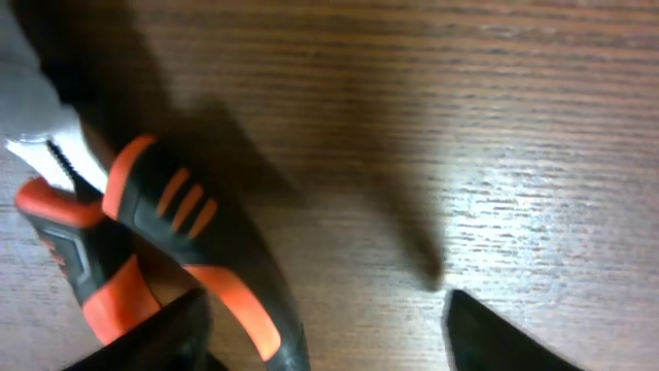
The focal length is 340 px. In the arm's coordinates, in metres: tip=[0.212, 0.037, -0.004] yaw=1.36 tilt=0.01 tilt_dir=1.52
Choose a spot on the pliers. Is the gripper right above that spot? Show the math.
Pliers: at (104, 195)
Where the gripper would land: (325, 284)
Offset right in the image ≈ -0.049 m
Offset up in the image ≈ 0.038 m
Image right, in the arm's axes = (cos(yaw), sin(yaw)) = (cos(1.36), sin(1.36)) = (0.209, 0.978)
Image up, in the arm's axes = (-sin(yaw), cos(yaw)) = (-0.978, 0.209)
Move = offset right * image right + offset up * image up = -0.049 * (0.209, 0.978) + 0.038 * (-0.978, 0.209) = (-0.047, -0.040) m
Target = tip + move = (0.212, 0.037) + (-0.047, -0.040) = (0.165, -0.003) m
Distance to move = sqrt((-0.047)^2 + (-0.040)^2) = 0.062 m
Lined up (within 0.02 m)? 0.062 >= 0.02, so no
